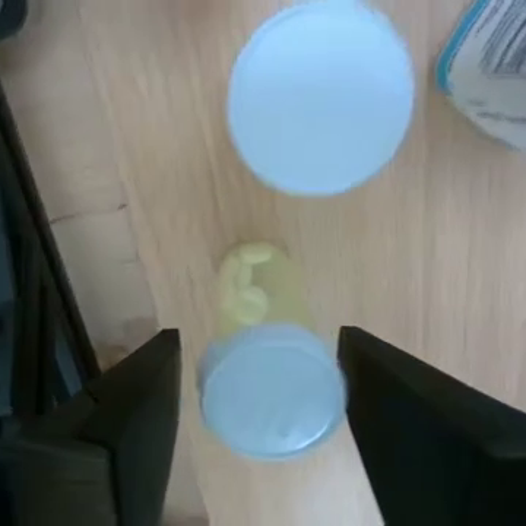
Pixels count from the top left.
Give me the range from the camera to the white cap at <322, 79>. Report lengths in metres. Roughly 0.064 metres from the viewpoint.
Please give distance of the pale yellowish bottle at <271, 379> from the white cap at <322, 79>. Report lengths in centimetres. Just about 4.9 centimetres.
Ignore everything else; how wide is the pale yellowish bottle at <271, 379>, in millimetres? About 22 millimetres across.
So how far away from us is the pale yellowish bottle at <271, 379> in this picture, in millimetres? The camera is 83 millimetres from the pale yellowish bottle at <271, 379>.
